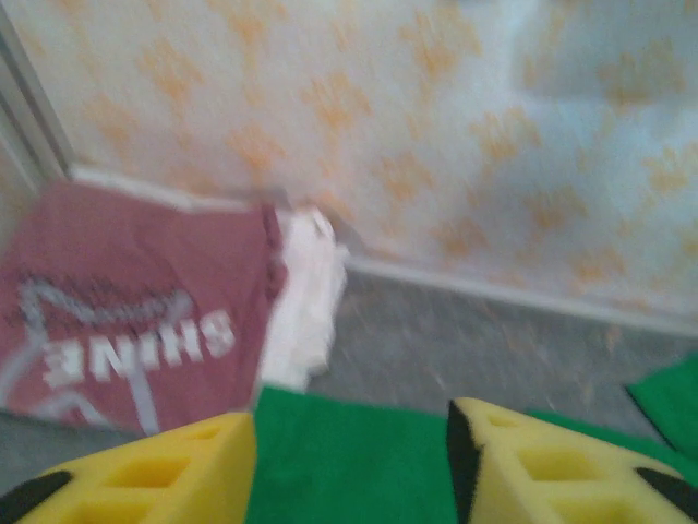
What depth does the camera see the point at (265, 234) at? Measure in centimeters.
40.9cm.
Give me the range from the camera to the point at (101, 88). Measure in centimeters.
38.2cm.
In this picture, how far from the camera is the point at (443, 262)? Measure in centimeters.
47.1cm.
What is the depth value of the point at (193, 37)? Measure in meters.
0.332m.
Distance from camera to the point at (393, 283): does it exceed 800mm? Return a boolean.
False
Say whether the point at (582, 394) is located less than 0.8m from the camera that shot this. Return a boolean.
True
